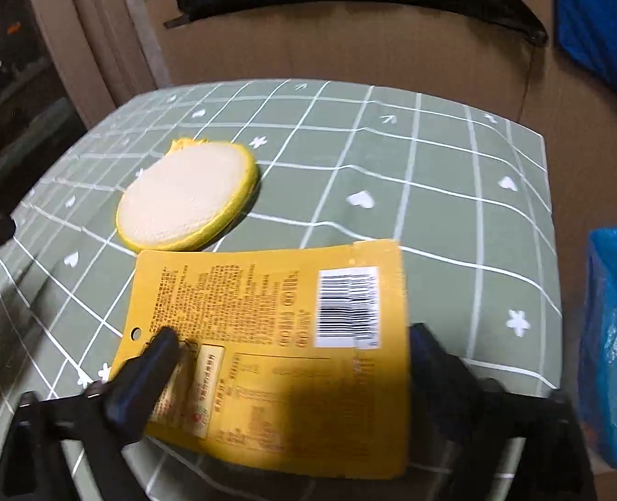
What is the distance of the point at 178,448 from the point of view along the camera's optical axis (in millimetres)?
91

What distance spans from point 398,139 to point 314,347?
15.8cm

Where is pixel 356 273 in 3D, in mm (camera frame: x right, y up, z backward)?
(21, -10, -124)

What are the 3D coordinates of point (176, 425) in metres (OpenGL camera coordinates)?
(-0.056, -0.076, -0.096)

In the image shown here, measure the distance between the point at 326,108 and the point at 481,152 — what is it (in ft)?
0.44

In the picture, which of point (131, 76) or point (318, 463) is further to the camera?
point (131, 76)

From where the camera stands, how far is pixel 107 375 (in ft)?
0.37

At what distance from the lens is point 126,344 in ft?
0.39

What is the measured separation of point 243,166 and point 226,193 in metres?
0.02

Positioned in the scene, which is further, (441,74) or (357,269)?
(441,74)

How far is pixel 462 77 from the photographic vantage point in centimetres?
32.2

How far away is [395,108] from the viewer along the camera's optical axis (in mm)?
214

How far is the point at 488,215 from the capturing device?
5.56 inches

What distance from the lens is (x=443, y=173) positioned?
164mm

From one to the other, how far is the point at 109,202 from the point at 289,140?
0.16 m

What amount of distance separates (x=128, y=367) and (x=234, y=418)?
1.91 inches

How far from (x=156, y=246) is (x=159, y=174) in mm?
70

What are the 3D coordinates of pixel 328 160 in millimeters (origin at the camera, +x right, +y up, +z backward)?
(14, 61, -184)

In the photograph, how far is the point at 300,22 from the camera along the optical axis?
39.1 centimetres

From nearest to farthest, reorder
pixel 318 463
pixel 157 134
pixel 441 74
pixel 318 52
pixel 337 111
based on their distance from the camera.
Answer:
pixel 318 463
pixel 337 111
pixel 157 134
pixel 441 74
pixel 318 52

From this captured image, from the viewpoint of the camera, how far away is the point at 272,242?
0.493ft

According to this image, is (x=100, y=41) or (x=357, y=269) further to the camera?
(x=100, y=41)

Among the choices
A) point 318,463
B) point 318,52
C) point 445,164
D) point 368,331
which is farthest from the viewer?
point 318,52
